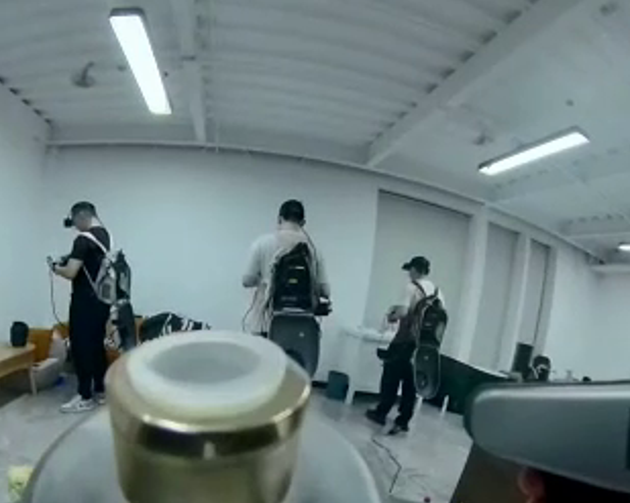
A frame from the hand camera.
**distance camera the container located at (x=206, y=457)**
Approximately 5.1 cm.

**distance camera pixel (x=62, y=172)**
Approximately 289.4 cm.

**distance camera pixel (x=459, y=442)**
Approximately 261.4 cm.

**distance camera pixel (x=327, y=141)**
Approximately 372.6 cm.

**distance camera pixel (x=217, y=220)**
Approximately 340.7 cm.

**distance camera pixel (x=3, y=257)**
Approximately 203.9 cm.

